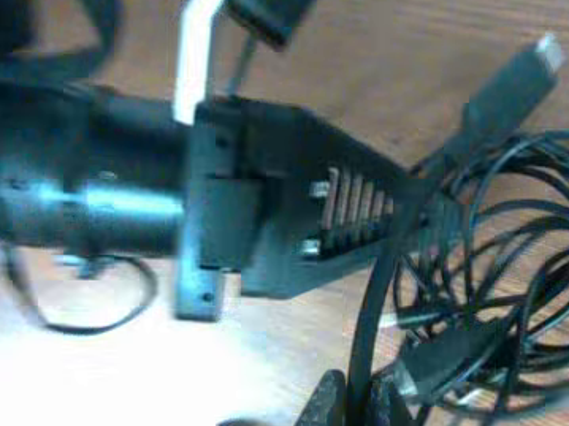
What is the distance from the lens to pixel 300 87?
34.2 cm

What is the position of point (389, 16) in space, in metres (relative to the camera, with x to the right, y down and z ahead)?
(0.067, -0.125, 0.319)

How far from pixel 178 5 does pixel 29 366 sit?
29.4 centimetres

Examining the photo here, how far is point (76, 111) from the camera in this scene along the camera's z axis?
0.172 metres

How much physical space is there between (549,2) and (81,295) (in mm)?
367

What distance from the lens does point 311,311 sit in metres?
0.305

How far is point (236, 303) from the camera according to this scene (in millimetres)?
332

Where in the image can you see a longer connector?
[519, 76]

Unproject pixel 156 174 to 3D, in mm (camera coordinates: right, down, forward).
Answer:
(-39, -12, 168)

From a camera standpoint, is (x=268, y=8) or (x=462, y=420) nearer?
(x=268, y=8)

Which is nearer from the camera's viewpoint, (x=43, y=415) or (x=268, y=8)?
(x=268, y=8)

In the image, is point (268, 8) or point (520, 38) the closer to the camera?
point (268, 8)

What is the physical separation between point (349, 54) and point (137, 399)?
0.265m

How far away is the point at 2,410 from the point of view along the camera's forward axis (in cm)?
41.4

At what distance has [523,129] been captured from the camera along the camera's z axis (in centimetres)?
26.4

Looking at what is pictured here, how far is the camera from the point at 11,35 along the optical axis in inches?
6.45

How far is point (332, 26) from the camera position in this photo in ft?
1.112

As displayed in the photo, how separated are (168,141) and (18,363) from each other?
12.70 inches
